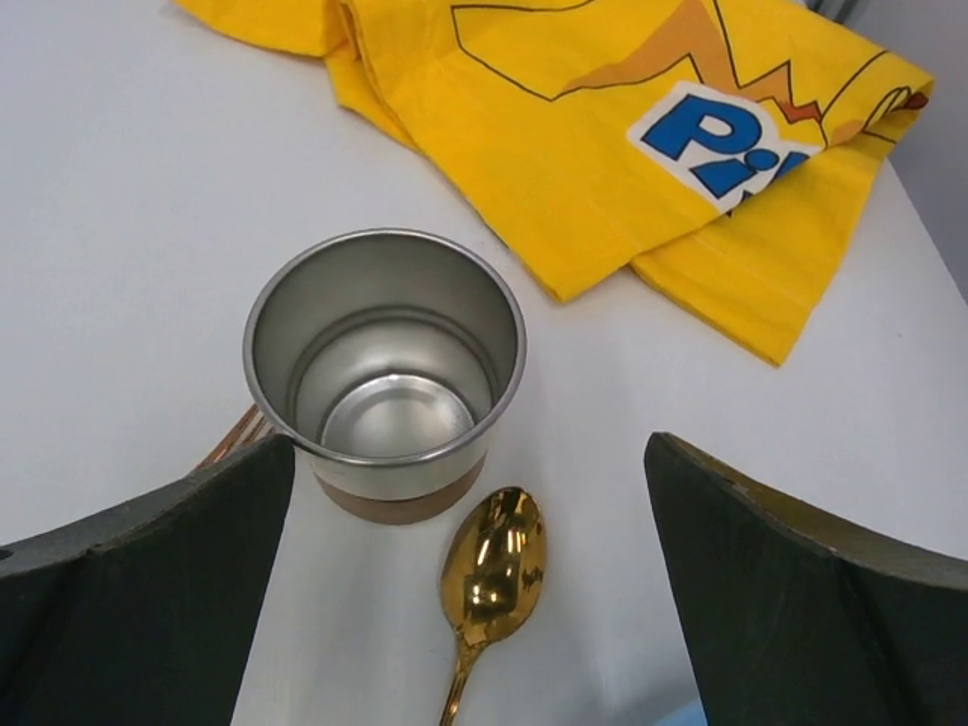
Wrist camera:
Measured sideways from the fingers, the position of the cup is 32 mm to the left.
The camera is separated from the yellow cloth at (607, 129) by 310 mm.
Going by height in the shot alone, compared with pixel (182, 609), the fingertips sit higher.
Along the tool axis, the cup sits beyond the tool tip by 71 mm.
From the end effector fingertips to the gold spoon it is 59 mm.
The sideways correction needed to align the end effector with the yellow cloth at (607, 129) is 69 mm to the right.
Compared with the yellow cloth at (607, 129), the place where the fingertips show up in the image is lower.
